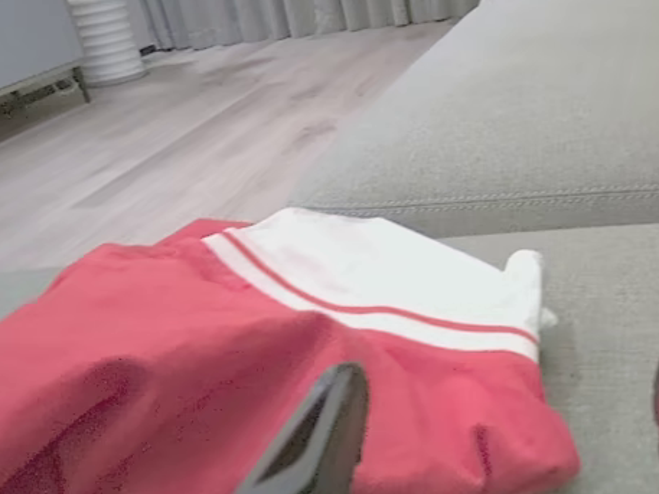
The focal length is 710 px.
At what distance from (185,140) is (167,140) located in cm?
6.9

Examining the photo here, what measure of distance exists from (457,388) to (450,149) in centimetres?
42.2

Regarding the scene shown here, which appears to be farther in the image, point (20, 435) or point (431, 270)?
point (431, 270)

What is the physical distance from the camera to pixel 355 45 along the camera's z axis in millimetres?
3315

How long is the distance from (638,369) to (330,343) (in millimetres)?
115

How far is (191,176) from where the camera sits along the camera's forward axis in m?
1.98

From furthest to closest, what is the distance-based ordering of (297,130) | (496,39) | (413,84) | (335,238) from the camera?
(297,130), (496,39), (413,84), (335,238)

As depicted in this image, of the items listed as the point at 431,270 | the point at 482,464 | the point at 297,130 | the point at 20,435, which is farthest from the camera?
the point at 297,130

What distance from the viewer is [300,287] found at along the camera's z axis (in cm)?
28.4

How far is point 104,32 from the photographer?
333.1 cm

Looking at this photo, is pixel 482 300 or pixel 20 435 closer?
pixel 20 435

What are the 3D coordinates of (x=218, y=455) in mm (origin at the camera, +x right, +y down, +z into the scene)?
(-27, 52, 182)

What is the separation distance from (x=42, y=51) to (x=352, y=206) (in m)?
2.60

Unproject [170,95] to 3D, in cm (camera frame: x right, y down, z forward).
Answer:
(-58.2, -56.9, 301.6)

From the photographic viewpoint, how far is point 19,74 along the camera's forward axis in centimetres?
280.9

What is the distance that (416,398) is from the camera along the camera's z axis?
8.32 inches

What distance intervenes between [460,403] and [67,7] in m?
3.13

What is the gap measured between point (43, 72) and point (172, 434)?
2.97 metres

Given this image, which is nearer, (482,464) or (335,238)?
(482,464)

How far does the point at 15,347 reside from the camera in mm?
196

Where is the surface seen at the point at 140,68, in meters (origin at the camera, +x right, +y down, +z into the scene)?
(-0.793, -0.768, 3.477)

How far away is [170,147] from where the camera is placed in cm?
226.7

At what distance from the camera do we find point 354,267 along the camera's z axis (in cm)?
29.2
